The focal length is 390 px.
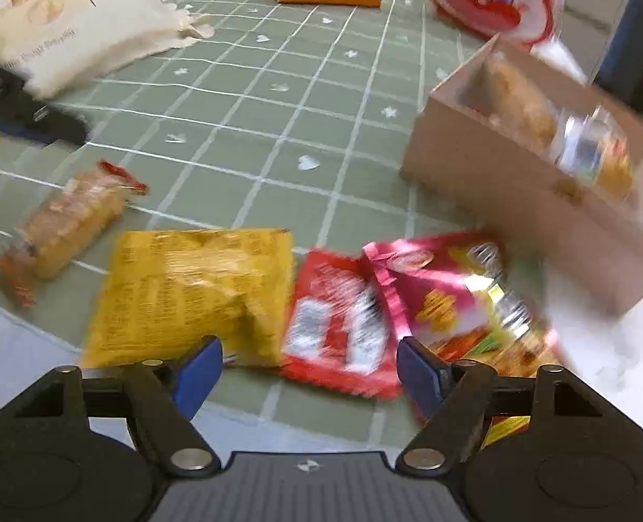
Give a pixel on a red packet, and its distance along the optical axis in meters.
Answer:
[338, 327], 0.194 meters

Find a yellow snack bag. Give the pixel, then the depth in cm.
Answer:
(192, 295), 17.4 cm

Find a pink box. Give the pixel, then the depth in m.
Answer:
[547, 189], 0.211 m

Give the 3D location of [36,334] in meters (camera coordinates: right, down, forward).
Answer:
(-0.156, 0.042, 0.174)

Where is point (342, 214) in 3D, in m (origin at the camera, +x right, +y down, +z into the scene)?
(0.013, -0.028, 0.244)

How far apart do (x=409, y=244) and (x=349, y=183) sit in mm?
68

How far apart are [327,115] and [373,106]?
0.047m

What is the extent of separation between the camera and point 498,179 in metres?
0.229

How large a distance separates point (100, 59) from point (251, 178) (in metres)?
0.236

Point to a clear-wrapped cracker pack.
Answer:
(68, 223)

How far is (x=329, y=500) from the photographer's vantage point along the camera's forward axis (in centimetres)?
4.9

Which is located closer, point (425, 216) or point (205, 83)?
point (425, 216)

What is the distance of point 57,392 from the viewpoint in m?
0.072

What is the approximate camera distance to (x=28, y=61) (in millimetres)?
251

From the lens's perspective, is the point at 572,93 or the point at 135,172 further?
the point at 572,93

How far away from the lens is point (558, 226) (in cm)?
22.1

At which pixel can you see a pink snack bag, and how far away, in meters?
(462, 305), 0.194 meters

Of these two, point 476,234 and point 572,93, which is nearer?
point 476,234

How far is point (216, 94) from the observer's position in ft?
1.020

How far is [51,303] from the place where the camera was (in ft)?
0.609

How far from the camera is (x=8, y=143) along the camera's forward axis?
0.255 metres

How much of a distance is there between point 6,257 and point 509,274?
0.310 m
